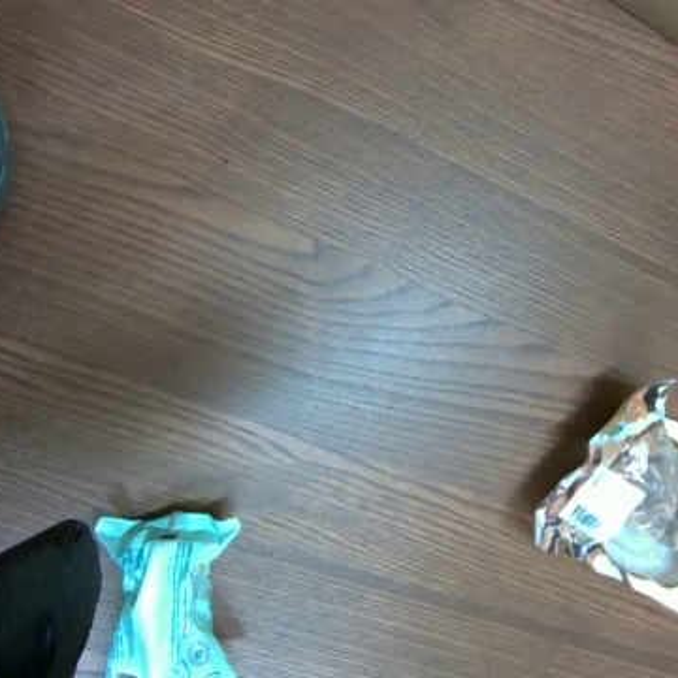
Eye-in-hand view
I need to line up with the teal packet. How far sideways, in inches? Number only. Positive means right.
-5.4

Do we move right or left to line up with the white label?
right

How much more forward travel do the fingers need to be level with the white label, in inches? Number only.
9.7

